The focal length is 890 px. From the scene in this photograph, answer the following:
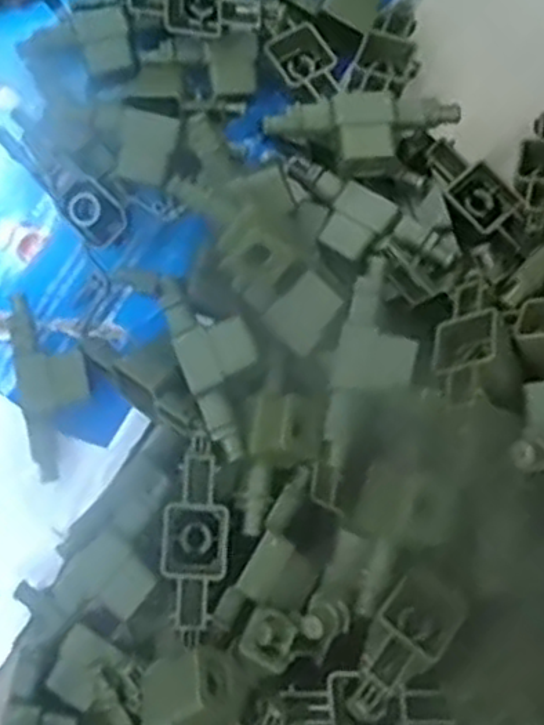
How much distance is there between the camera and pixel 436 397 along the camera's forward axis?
0.868 ft

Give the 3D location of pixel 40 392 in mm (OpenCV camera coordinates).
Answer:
(-83, 11, 318)

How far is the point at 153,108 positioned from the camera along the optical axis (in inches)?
12.56

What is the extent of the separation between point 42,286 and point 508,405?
178mm

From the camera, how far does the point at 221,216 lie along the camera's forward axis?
299 mm

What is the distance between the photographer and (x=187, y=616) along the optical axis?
11.26 inches

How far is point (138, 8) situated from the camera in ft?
1.08

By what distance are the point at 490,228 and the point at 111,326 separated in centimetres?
14.6

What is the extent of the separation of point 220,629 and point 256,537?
0.099ft

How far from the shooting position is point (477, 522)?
10.72 inches

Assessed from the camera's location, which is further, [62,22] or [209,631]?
[62,22]

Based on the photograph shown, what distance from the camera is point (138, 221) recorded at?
32.4cm

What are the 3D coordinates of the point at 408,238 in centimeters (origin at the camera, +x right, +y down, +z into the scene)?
(4.7, -4.4, 31.1)

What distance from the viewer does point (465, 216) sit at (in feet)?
1.07

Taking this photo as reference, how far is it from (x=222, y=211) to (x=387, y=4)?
0.11 meters

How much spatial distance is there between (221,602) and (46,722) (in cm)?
7.3

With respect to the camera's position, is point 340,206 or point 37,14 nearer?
point 340,206

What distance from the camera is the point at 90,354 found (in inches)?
12.73

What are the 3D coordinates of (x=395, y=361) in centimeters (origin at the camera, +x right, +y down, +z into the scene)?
(3.8, -0.1, 27.7)

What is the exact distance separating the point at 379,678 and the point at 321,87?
19.8 centimetres
